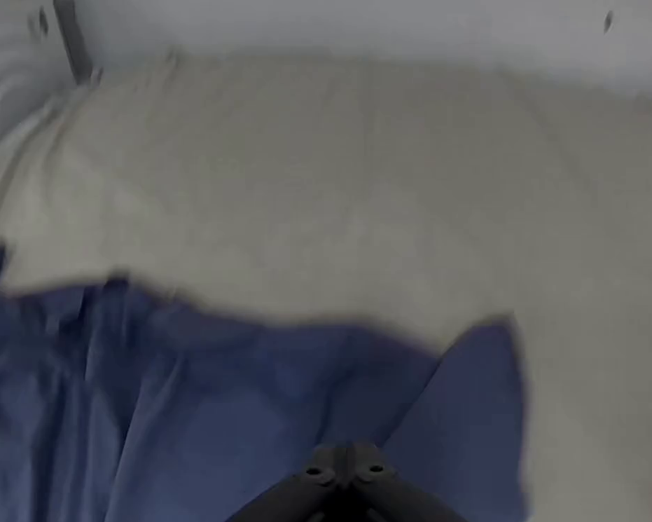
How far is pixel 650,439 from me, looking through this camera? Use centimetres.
19.8 cm
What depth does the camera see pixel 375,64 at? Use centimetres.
55.3 cm
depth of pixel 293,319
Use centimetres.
27.9 cm
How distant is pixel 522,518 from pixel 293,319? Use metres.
0.201 m
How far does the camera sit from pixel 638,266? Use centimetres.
29.1 cm
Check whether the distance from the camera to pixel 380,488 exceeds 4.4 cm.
Yes
